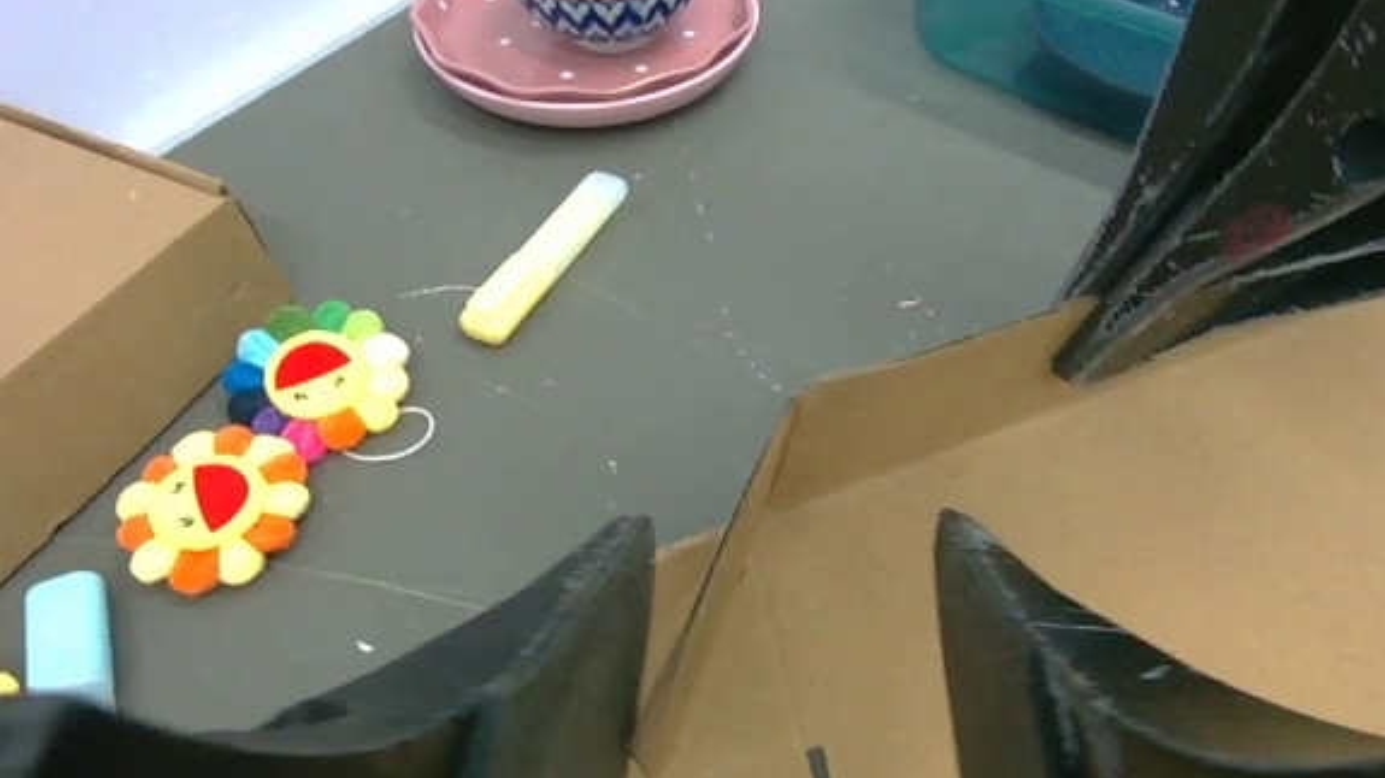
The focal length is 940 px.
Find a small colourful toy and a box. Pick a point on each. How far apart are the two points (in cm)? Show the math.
Small colourful toy: pixel (314, 379), depth ≈ 38.3 cm
Box: pixel (136, 273), depth ≈ 35.9 cm
Offset across the image ≈ 7.0 cm
Depth offset = 38.3 - 35.9 = 2.4 cm
Straight-line distance = √(offset across the image² + depth offset²) = √(7.0² + 2.4²) = 7.4 cm
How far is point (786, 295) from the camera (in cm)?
44.8
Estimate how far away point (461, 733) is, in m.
0.068
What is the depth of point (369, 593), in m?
0.346
